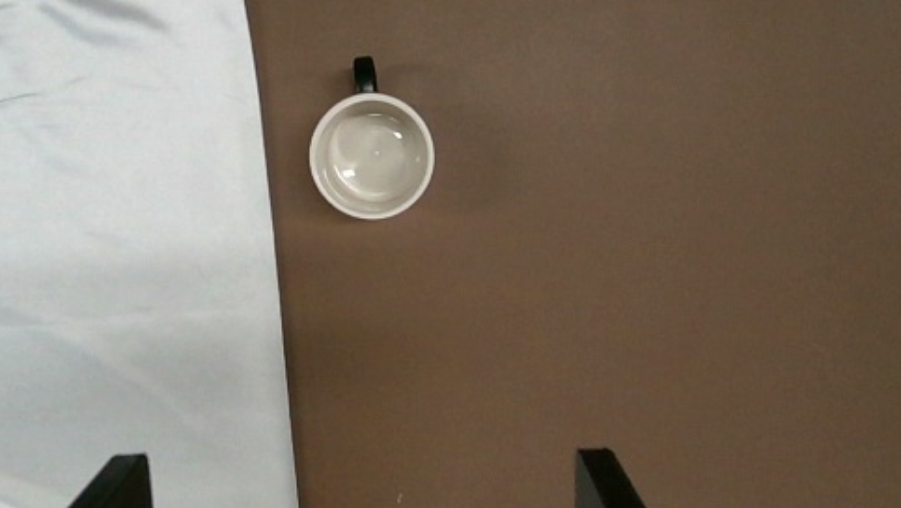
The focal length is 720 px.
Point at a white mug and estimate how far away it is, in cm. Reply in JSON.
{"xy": [374, 144], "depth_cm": 62.6}
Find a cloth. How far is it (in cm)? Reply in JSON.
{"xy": [45, 299], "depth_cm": 63.9}
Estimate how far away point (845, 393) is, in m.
0.65
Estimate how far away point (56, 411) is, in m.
0.65
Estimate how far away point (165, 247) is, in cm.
63.7
